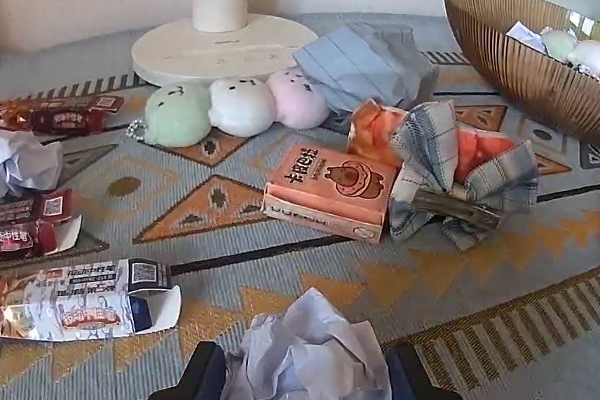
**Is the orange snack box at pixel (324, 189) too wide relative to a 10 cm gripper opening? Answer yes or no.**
No

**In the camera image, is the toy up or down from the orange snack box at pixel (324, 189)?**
Up

